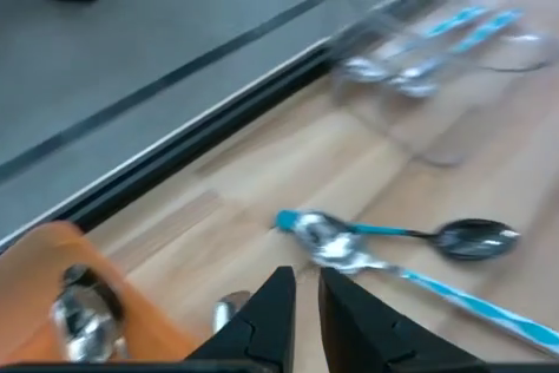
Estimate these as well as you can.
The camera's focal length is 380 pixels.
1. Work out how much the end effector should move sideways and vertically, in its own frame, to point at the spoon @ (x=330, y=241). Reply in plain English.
You'd move 3.0 centimeters to the right and 5.3 centimeters down.
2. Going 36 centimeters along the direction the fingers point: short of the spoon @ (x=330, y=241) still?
no
